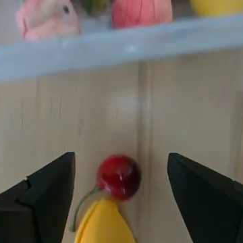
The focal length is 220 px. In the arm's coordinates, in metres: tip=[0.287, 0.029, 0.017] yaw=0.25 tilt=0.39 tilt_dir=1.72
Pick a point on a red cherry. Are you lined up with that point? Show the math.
Red cherry: at (118, 177)
Where the gripper would land: (119, 158)
Gap right in the image ≈ -0.002 m
Gap up in the image ≈ -0.010 m
Image right, in the arm's axes = (cos(yaw), sin(yaw)) = (cos(0.25), sin(0.25)) = (0.969, 0.247)
Image up, in the arm's axes = (-sin(yaw), cos(yaw)) = (-0.247, 0.969)
Move = gap right × image right + gap up × image up = -0.002 × (0.969, 0.247) + (-0.010) × (-0.247, 0.969) = (0.001, -0.010) m
Goal = tip + move = (0.287, 0.029) + (0.001, -0.010) = (0.288, 0.019) m
Distance to move = √(0.001² + (-0.010)²) = 0.010 m
Lined up (within 0.02 m)? 0.010 < 0.02, so yes
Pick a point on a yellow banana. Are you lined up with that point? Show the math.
Yellow banana: at (102, 226)
Where the gripper would land: (119, 158)
Gap right in the image ≈ -0.010 m
Gap up in the image ≈ -0.037 m
Image right, in the arm's axes = (cos(yaw), sin(yaw)) = (cos(0.25), sin(0.25)) = (0.969, 0.247)
Image up, in the arm's axes = (-sin(yaw), cos(yaw)) = (-0.247, 0.969)
Move = gap right × image right + gap up × image up = -0.010 × (0.969, 0.247) + (-0.037) × (-0.247, 0.969) = (-0.001, -0.038) m
Goal = tip + move = (0.287, 0.029) + (-0.001, -0.038) = (0.286, -0.009) m
Distance to move = √((-0.001)² + (-0.038)²) = 0.038 m
Lined up (within 0.02 m)? 0.038 ≥ 0.02, so no
